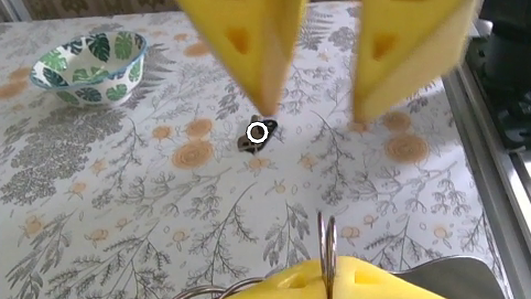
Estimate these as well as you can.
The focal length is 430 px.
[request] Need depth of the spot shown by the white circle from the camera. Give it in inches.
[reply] Approximately 16.7 inches.
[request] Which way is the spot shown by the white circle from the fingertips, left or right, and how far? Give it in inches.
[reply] 2.7 inches left.
